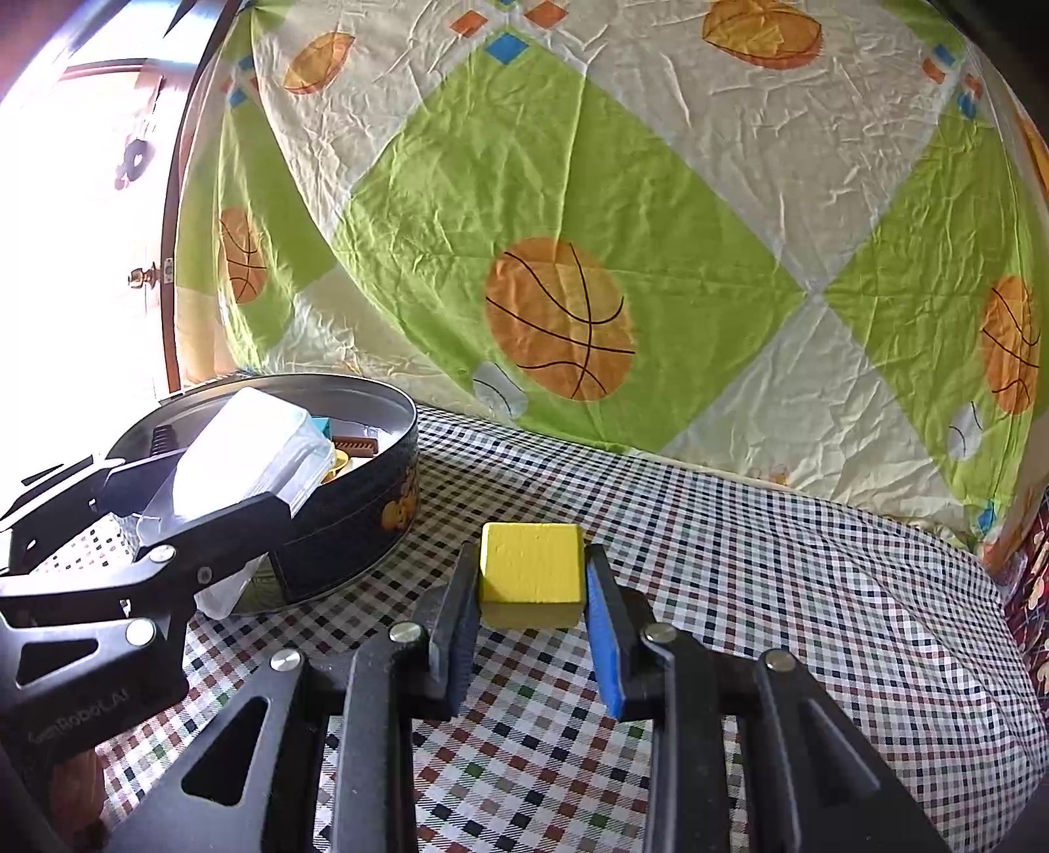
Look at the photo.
> Depth of the yellow block at pixel column 530, row 563 from the viewer? No need to be exact.
roughly 0.11 metres
> Say the depth of the checked tablecloth at pixel column 787, row 590. No need to be exact.
roughly 0.24 metres
> Tell me the width of the yellow block at pixel column 530, row 563 in the real world. No need to be exact.
roughly 0.03 metres
